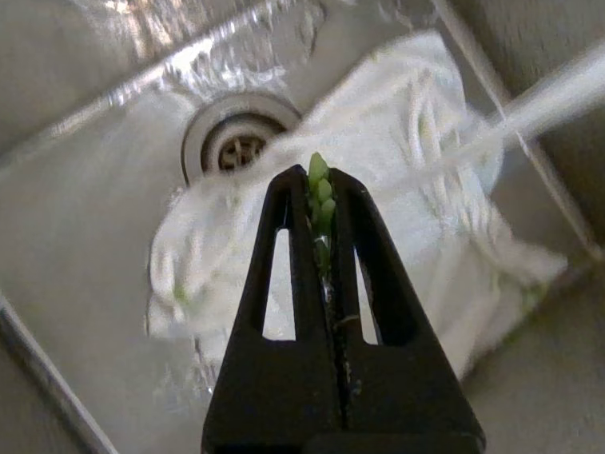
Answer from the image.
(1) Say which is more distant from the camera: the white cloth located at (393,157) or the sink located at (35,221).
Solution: white cloth
